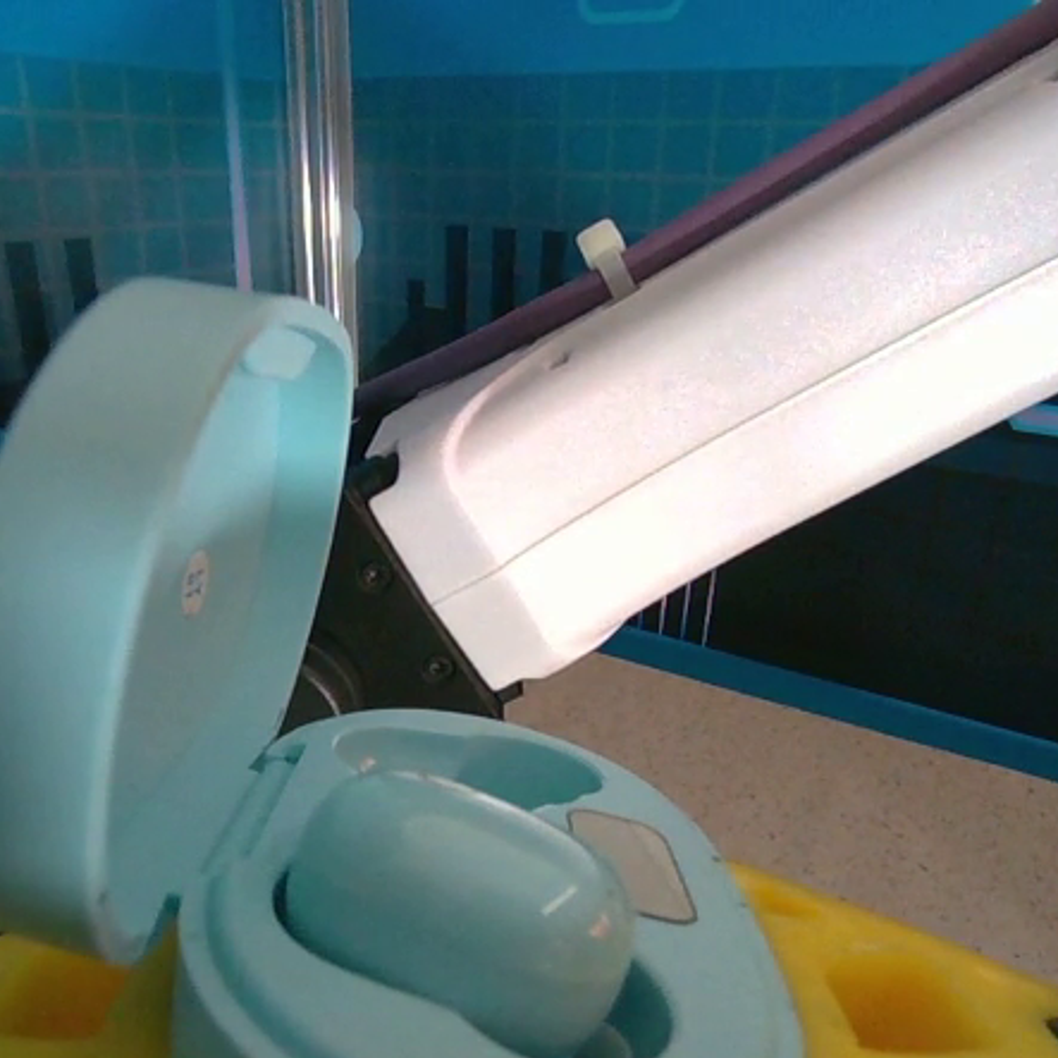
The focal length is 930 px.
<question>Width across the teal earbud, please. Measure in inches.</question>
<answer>About 0.5 inches.</answer>
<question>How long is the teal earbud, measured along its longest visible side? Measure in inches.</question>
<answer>It comes to about 0.8 inches.</answer>
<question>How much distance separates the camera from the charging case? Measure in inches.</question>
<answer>1.7 inches.</answer>
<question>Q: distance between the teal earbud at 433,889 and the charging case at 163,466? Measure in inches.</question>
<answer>Estimated: 1.1 inches.</answer>
